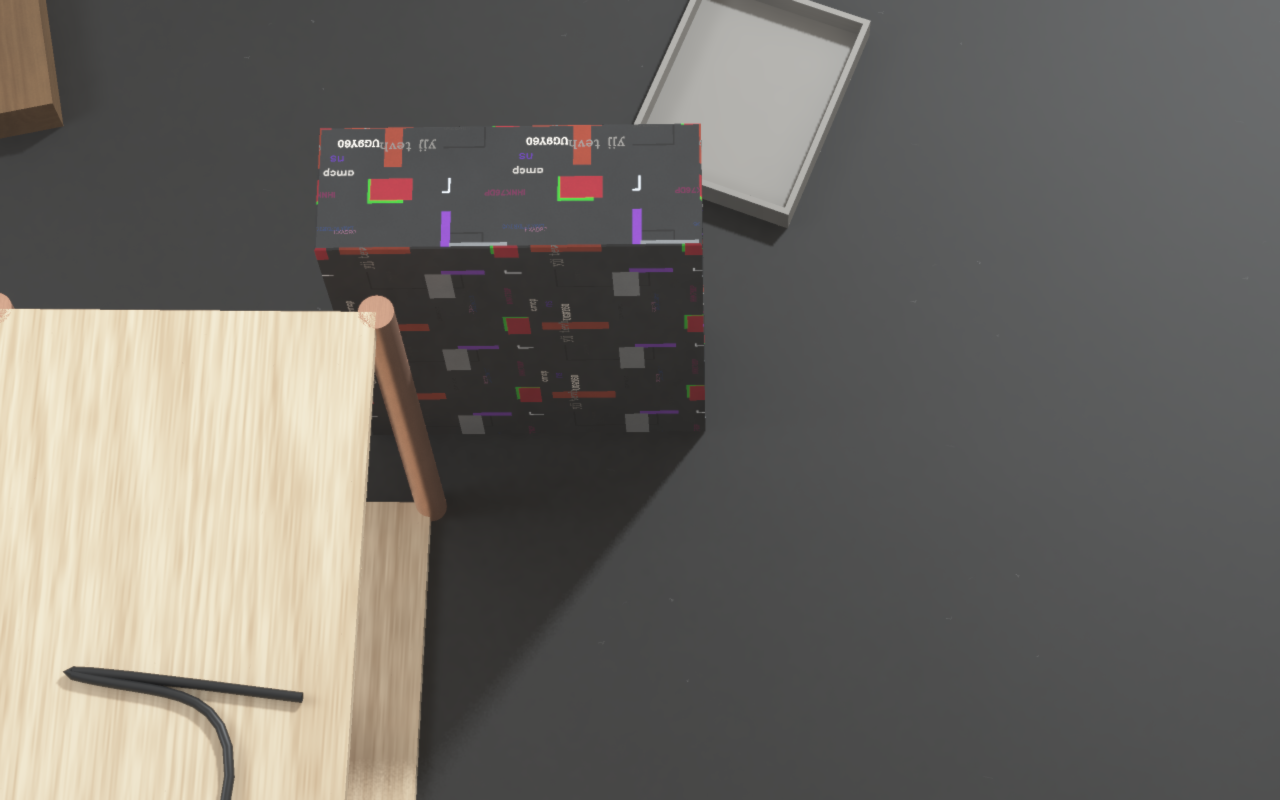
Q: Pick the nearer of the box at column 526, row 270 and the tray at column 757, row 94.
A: box
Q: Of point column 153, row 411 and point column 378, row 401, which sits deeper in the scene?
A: point column 378, row 401
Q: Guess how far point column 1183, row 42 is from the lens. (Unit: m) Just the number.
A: 1.45
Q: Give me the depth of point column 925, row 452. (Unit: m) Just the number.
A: 1.37
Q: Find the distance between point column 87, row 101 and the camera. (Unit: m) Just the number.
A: 1.46
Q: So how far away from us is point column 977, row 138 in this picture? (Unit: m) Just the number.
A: 1.43
